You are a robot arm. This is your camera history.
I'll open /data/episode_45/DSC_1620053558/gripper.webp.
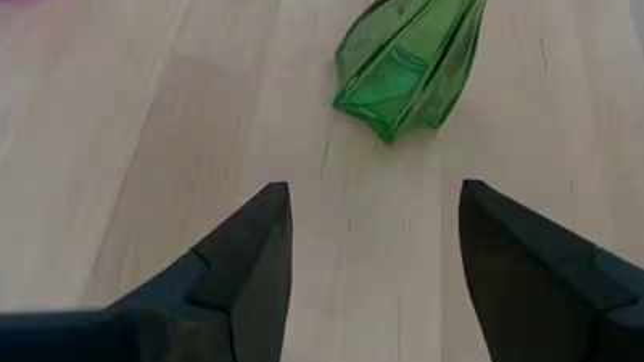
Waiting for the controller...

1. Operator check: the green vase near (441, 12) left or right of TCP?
right
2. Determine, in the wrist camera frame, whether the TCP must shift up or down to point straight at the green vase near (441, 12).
up
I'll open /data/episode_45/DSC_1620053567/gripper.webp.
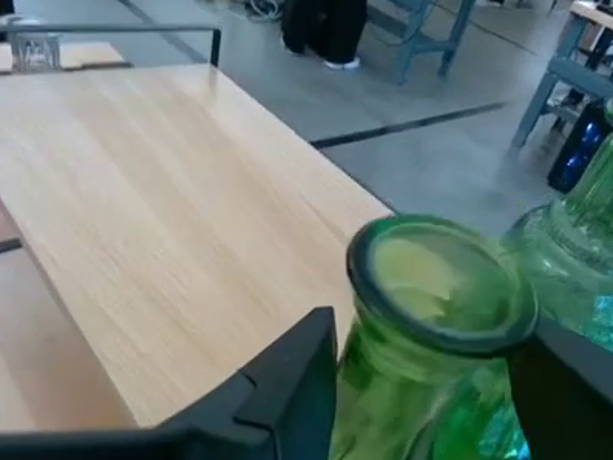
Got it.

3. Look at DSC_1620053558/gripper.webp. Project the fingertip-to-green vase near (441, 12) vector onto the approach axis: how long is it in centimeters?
11.2
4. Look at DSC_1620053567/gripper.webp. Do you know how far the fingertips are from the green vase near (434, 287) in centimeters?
1.8
